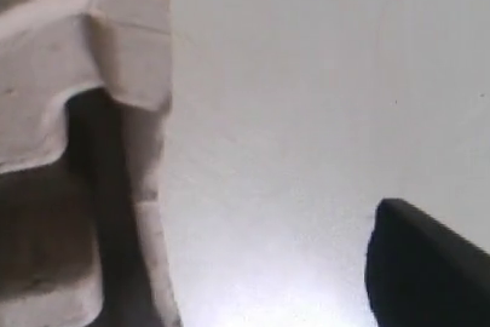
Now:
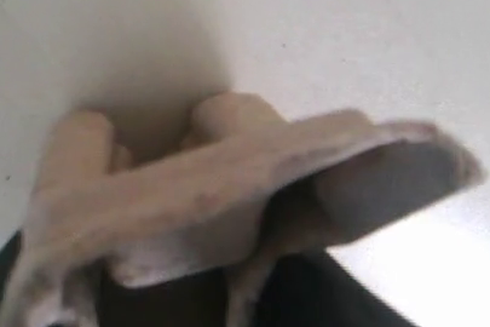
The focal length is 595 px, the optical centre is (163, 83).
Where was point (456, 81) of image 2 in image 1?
[228, 72]
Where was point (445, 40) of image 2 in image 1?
[214, 35]
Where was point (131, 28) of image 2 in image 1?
out of view
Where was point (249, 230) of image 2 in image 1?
on the gripper
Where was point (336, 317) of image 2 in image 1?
on the gripper
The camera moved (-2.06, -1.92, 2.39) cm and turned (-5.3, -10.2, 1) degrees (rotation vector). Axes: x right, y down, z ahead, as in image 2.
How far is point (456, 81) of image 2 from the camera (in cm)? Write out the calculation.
Match in image 1: (228, 72)
Lens distortion: small
Without the rotation = (228, 72) rotated by (5.3, 10.2, -1) degrees = (339, 13)
Parallax in x = 339 - 456 = -117 px
Pixels from centre = 339 - 163 = 176 px
Depth = (focal length * move right - pixels from centre * move ahead) / parallax = (595 * (-2.06) - 176 * 2.39) / (-117) = (-1225.7 - 420.64) / (-117) = -1646.34 / (-117) = 14.1 cm
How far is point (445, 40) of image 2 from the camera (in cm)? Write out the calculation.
Match in image 1: (214, 35)
Lens distortion: small
Without the rotation = (214, 35) rotated by (5.3, 10.2, -1) degrees = (324, -25)
Parallax in x = 324 - 445 = -121 px
Pixels from centre = 324 - 163 = 161 px
Depth = (focal length * move right - pixels from centre * move ahead) / parallax = (595 * (-2.06) - 161 * 2.39) / (-121) = (-1225.7 - 384.79) / (-121) = -1610.49 / (-121) = 13.3 cm
